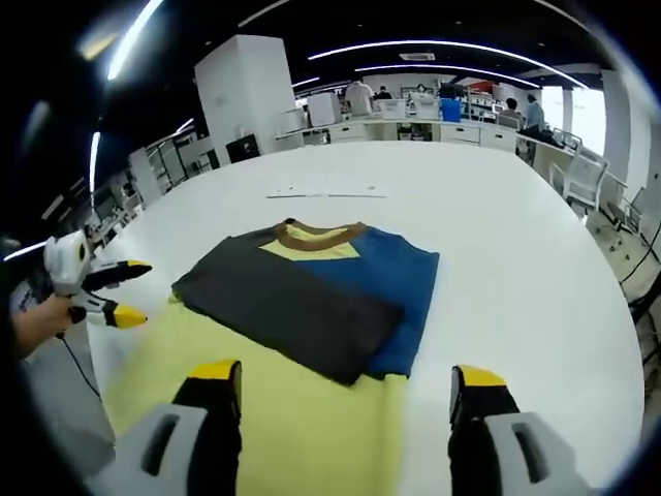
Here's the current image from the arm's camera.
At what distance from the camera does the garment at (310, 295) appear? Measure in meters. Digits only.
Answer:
0.223
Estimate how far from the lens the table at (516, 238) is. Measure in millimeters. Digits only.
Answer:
240
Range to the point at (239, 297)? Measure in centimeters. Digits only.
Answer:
23.5
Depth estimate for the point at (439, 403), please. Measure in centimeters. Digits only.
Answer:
12.4
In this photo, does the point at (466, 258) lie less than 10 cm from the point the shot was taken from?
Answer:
No.
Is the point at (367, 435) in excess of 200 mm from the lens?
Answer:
No.
